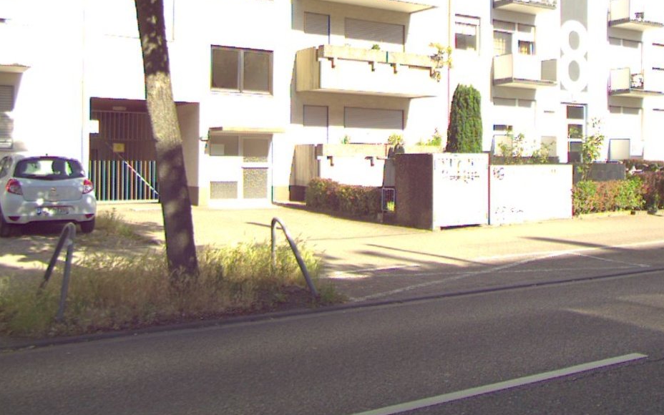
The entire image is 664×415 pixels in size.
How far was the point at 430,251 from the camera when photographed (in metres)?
11.0

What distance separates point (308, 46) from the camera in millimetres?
20404

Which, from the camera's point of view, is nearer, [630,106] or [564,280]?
[564,280]

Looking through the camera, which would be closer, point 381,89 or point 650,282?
point 650,282

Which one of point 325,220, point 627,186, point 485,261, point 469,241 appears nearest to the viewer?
point 485,261

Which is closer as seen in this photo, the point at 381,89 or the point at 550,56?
the point at 381,89

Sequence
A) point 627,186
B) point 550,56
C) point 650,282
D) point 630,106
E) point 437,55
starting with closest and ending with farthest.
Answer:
point 650,282 → point 627,186 → point 437,55 → point 550,56 → point 630,106

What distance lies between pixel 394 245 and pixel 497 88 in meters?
16.0

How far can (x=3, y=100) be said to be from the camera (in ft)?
55.5

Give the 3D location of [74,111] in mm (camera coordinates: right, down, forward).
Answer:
(-6637, -2375, 17804)

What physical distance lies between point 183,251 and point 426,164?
843cm

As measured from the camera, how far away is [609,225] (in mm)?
14734

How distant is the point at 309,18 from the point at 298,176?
4780mm

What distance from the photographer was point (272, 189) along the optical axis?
21199 millimetres

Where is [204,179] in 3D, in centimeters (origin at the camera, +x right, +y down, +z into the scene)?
(-361, -78, 1994)

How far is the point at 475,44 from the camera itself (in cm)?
2543

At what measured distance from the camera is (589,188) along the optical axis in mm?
17530

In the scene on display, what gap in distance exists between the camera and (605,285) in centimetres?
865

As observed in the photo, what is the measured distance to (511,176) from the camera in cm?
1623

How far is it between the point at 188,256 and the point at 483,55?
66.1 ft

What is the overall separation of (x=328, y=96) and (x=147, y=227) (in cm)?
1003

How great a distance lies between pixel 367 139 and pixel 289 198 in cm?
292

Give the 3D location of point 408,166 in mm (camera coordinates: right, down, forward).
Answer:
(1683, -879, 15486)
